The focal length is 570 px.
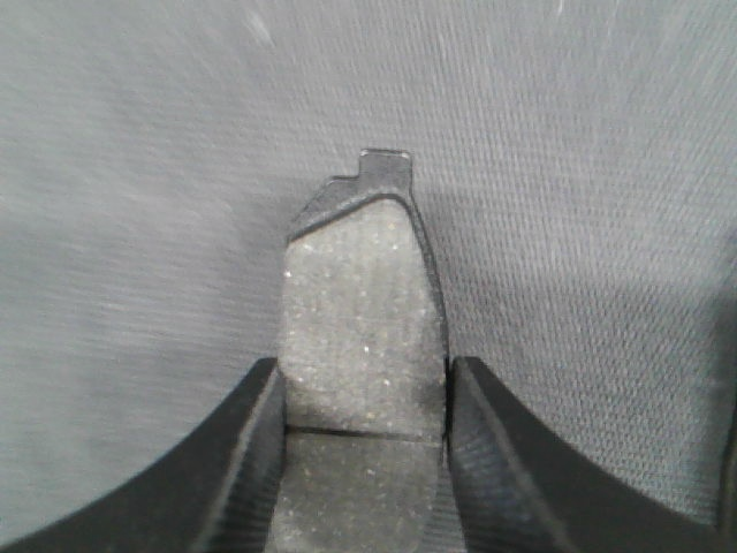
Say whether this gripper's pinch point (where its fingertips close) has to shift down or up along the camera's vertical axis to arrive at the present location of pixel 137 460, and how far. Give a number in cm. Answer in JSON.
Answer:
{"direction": "down", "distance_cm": 2.7}

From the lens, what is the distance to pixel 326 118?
0.463 ft

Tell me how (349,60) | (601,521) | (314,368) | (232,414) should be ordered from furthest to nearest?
(349,60) > (314,368) > (232,414) > (601,521)

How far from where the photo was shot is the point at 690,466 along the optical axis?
148 millimetres

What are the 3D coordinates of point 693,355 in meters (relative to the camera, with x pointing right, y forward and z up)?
(0.081, 0.143, -0.024)

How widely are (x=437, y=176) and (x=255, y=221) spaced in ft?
0.157

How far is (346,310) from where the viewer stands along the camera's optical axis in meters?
0.114

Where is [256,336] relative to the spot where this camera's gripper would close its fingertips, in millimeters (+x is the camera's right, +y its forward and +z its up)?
(-30, 32, 9)

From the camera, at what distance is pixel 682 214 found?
0.453 ft

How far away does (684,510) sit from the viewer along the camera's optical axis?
15.0 cm

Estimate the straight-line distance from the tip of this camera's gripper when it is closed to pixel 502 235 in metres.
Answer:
0.053

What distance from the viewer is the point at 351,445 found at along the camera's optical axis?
0.116 metres

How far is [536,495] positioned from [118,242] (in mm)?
123

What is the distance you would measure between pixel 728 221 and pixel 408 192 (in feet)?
0.266

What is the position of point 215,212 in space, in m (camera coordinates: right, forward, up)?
(-0.039, 0.148, 0.012)

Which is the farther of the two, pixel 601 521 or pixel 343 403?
pixel 343 403

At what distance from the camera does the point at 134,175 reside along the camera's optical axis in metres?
0.148

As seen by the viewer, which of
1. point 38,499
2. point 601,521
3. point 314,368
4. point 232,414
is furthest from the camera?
point 38,499

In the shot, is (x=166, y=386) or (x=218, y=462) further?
(x=166, y=386)

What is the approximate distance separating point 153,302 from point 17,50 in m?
0.072

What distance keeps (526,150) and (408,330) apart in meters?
0.056

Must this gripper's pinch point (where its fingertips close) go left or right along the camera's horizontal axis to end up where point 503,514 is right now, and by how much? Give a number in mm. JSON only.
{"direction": "right", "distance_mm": 19}

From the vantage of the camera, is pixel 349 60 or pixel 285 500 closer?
pixel 285 500

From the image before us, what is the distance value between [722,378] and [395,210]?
9.7cm

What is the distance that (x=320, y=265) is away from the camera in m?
0.115

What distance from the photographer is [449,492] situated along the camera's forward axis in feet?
0.480

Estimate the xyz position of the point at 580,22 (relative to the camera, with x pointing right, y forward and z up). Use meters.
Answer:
(0.049, 0.133, 0.054)
